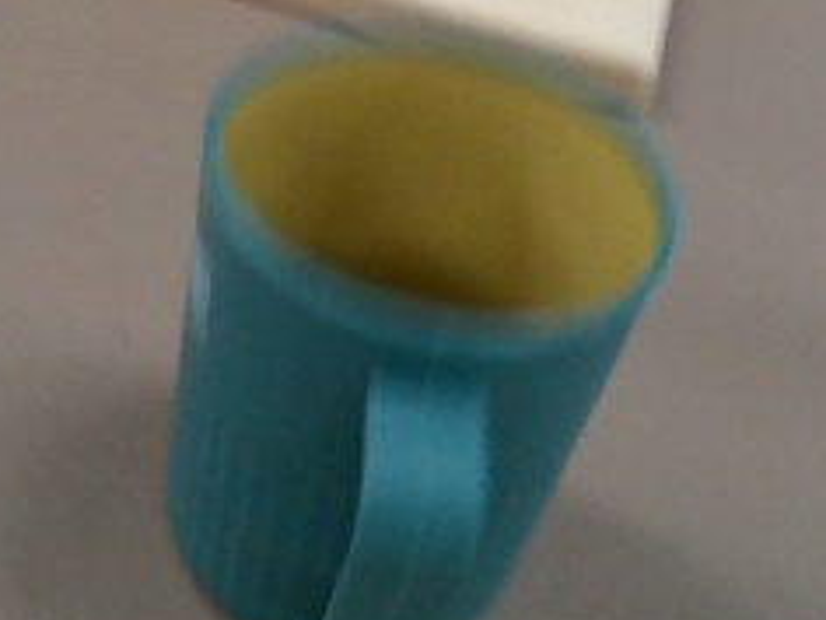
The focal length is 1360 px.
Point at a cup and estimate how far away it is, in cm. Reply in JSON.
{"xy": [435, 218], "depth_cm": 26.2}
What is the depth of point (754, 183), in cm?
40.8
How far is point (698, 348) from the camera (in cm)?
34.8
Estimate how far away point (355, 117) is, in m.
0.253
